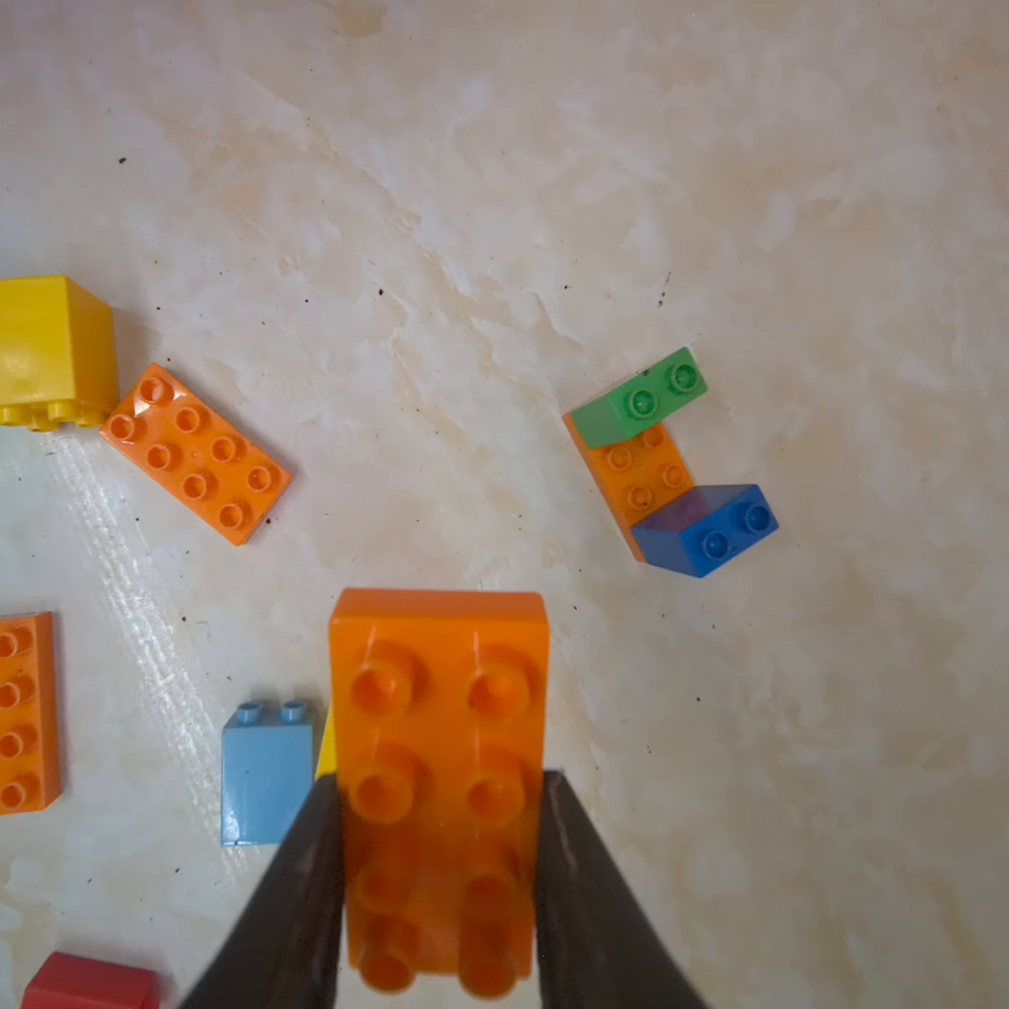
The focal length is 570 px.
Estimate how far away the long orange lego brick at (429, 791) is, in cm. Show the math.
Actual size ≈ 2.9 cm
Endpoints: (340, 787), (539, 797)
Size in the image = √((539 - 340)² + (797 - 787)²) = 199 px
Distance from the camera = focal length · actual size / size in the image = 570 · 2.9 / 199 = 8.3 cm
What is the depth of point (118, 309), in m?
0.215
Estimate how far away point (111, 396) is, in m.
0.208
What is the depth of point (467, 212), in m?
0.229
